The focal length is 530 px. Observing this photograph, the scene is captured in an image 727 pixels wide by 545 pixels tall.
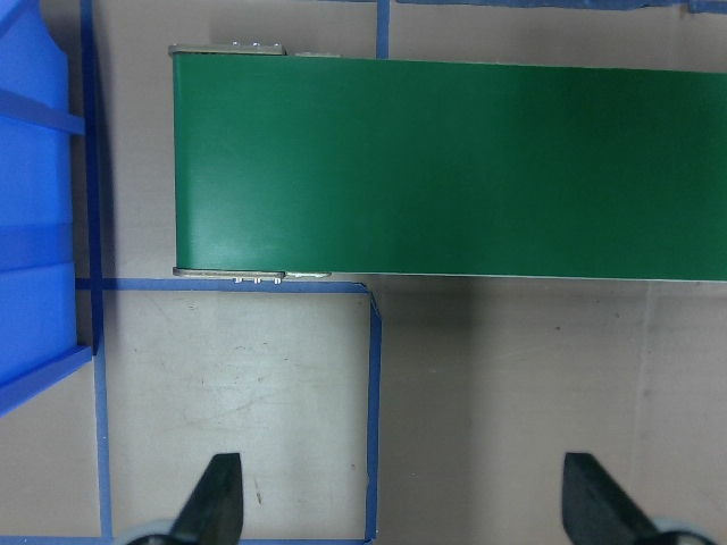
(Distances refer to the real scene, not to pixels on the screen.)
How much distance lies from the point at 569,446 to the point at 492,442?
7.1cm

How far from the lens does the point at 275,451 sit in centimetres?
47.3

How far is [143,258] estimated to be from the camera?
1.474 ft

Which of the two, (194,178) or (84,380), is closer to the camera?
(194,178)

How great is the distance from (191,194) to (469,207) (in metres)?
0.200

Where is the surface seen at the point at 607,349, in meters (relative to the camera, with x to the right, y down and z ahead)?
(0.214, 0.066, 0.469)

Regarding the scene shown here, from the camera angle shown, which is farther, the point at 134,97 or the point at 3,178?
the point at 134,97

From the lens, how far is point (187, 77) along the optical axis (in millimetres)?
365

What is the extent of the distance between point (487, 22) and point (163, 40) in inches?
10.45

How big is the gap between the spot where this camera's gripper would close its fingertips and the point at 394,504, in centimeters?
35.7

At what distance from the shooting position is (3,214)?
0.348m

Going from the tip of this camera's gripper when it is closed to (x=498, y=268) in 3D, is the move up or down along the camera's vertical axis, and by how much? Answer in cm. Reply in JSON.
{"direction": "up", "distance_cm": 6.2}

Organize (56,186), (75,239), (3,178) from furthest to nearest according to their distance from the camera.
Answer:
(75,239), (56,186), (3,178)

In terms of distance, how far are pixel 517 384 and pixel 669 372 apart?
0.454ft

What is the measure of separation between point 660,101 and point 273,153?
0.918 ft

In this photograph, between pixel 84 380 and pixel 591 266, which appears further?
pixel 84 380

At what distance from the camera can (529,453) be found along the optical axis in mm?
479

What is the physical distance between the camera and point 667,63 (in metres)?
0.440

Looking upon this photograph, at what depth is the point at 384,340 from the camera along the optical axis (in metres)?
0.463

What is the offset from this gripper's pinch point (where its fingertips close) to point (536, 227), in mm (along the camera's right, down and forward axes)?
(112, -92, 224)

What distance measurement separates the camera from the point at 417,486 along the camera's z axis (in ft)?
1.576

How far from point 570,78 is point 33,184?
0.393 meters

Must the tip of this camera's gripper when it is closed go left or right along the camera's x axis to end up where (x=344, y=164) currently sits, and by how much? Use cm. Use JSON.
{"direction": "left", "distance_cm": 2.8}

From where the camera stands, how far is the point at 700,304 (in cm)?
46.7

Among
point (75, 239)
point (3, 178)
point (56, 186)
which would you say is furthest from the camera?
point (75, 239)

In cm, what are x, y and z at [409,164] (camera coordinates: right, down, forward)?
(3.1, -7.9, 37.7)

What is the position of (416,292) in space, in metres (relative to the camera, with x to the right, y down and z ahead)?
(0.043, 0.015, 0.459)
